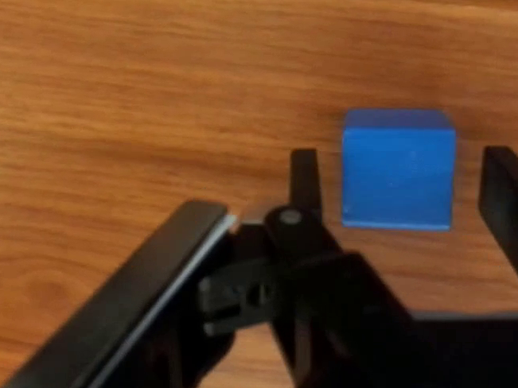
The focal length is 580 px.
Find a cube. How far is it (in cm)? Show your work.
Location: (399, 179)
Edges: (342, 166), (454, 171)
Size in the image = √((454 − 342)² + (171 − 166)²) = 112 px
Physical size ≈ 3.1 cm
Depth = focal length × physical size ÷ size in the image = 580 × 3.1 ÷ 112 = 16.1 cm
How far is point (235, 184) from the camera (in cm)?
20.6
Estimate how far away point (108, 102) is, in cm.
20.6
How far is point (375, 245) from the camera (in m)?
0.206
